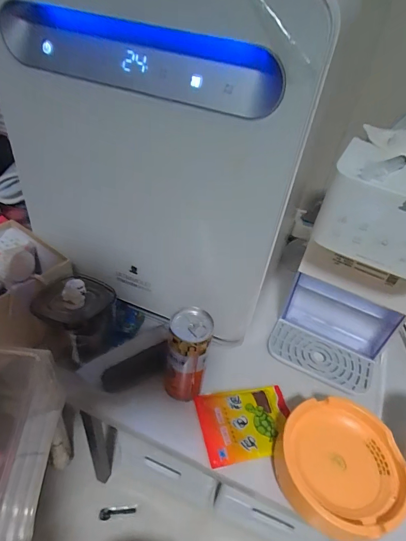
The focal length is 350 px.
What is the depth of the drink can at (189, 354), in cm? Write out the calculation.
Edge pixels: (193, 307), (185, 401)
Actual span across the view: about 11.9 cm
Span in the image = sqrt((193 - 185)^2 + (401 - 307)^2) = 94 px
Distance from the camera = focal length * actual span / span in the image = 350 * 11.9 / 94 = 44.3 cm
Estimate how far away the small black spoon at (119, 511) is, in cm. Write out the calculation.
Edge pixels: (98, 516), (135, 507)
Actual span across the view: about 10.7 cm
Span in the image = sqrt((135 - 98)^2 + (516 - 507)^2) = 38 px
Distance from the camera = focal length * actual span / span in the image = 350 * 10.7 / 38 = 98.6 cm
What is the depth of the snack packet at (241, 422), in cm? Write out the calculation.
Edge pixels: (201, 432), (289, 412)
Actual span across the view: about 11.7 cm
Span in the image = sqrt((289 - 201)^2 + (432 - 412)^2) = 90 px
Distance from the camera = focal length * actual span / span in the image = 350 * 11.7 / 90 = 45.5 cm
